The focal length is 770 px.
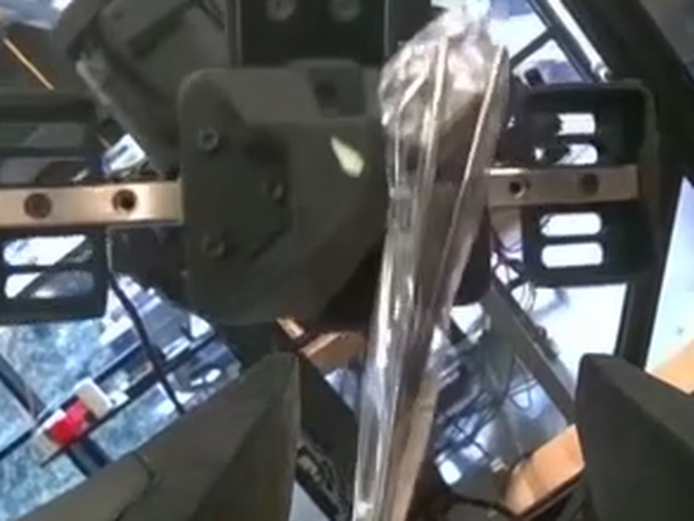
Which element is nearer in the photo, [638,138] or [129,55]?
[638,138]

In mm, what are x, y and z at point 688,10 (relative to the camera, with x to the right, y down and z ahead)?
(1441, -1055, 3150)

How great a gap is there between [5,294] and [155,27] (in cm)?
11.6

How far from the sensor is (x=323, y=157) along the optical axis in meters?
0.17

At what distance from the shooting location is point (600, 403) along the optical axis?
9.6 centimetres

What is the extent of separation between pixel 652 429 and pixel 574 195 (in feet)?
0.43

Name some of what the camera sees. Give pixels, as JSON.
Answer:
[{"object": "crinkly clear packet", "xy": [413, 221]}]

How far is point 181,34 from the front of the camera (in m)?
0.27

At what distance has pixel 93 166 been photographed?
19.4 cm

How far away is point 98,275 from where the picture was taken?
0.19 m

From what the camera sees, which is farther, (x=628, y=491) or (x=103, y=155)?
(x=103, y=155)

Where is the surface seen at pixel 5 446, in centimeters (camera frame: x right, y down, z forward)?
(-194.9, 106.5, 448.1)

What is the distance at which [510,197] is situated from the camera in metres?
0.20

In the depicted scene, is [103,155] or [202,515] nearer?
[202,515]

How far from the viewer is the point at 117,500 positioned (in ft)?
0.21

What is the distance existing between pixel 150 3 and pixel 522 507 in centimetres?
58.7

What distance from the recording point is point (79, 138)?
0.19 metres

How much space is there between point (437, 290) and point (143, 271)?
0.10m
